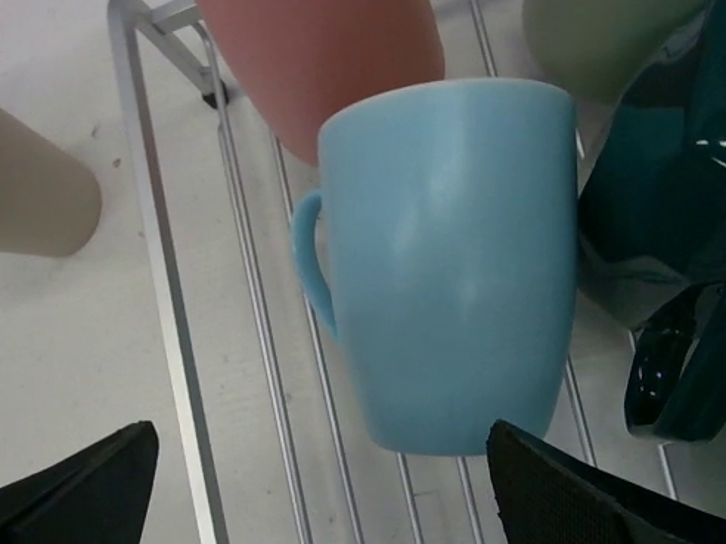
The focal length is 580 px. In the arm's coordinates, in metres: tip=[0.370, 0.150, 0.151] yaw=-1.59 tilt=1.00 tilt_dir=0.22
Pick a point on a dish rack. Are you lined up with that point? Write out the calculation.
Dish rack: pixel (133, 18)
Spot straight below the gripper: (363, 423)
Error right in the image ≈ -0.097 m
Error up in the image ≈ 0.163 m
Image right, in the arm's axes = (cos(yaw), sin(yaw)) = (cos(-1.59), sin(-1.59)) = (-0.019, -1.000)
Image up, in the arm's axes = (-sin(yaw), cos(yaw)) = (1.000, -0.019)
Move = error right * image right + error up * image up = -0.097 * (-0.019, -1.000) + 0.163 * (1.000, -0.019) = (0.165, 0.094) m
New position = tip + move = (0.370, 0.150) + (0.165, 0.094) = (0.535, 0.244) m
Length of the move = sqrt(0.165^2 + 0.094^2) = 0.190 m
Lined up (within 0.02 m)? 0.190 >= 0.02, so no
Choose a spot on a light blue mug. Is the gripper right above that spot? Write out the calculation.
Light blue mug: pixel (449, 195)
Spot straight below the gripper: (363, 423)
Error right in the image ≈ 0.033 m
Error up in the image ≈ 0.062 m
Image right, in the arm's axes = (cos(yaw), sin(yaw)) = (cos(-1.59), sin(-1.59)) = (-0.019, -1.000)
Image up, in the arm's axes = (-sin(yaw), cos(yaw)) = (1.000, -0.019)
Move = error right * image right + error up * image up = 0.033 * (-0.019, -1.000) + 0.062 * (1.000, -0.019) = (0.061, -0.034) m
New position = tip + move = (0.370, 0.150) + (0.061, -0.034) = (0.431, 0.116) m
Length of the move = sqrt(0.061^2 + (-0.034)^2) = 0.070 m
Lined up (within 0.02 m)? 0.070 >= 0.02, so no
